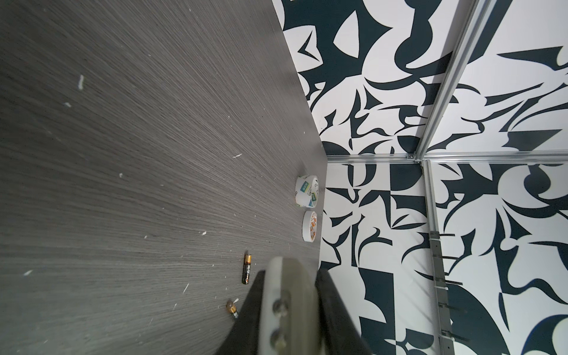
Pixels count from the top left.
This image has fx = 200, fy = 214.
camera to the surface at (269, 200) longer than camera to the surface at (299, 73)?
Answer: No.
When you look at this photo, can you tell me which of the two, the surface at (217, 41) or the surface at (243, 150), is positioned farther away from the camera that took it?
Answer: surface at (243, 150)
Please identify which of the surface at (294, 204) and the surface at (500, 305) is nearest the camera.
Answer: surface at (294, 204)
